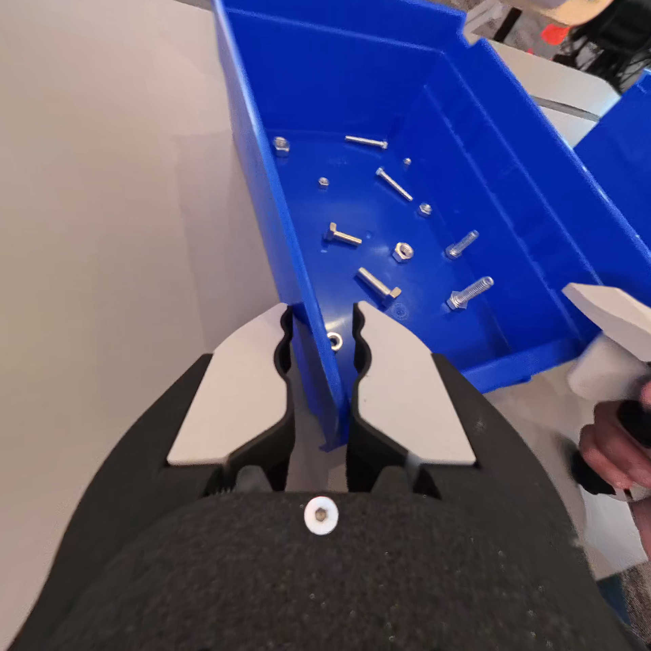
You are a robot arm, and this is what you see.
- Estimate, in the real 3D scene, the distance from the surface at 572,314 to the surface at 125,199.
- 333 millimeters
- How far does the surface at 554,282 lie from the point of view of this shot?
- 202 millimeters
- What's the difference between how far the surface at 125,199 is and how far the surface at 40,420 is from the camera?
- 58 millimeters
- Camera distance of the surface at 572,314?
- 195 millimeters
